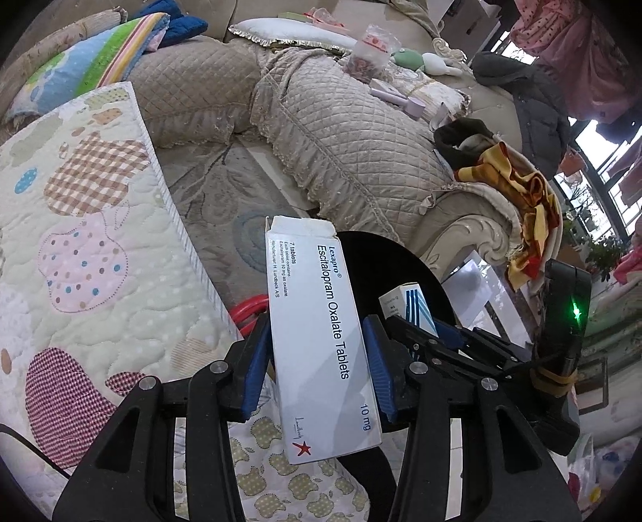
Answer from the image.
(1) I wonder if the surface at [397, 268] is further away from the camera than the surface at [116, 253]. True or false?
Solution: True.
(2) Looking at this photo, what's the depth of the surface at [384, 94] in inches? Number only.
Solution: 27.7
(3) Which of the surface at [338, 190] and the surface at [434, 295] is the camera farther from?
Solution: surface at [338, 190]
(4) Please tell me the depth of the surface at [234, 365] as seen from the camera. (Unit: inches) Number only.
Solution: 3.2
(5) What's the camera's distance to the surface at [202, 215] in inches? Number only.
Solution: 29.1
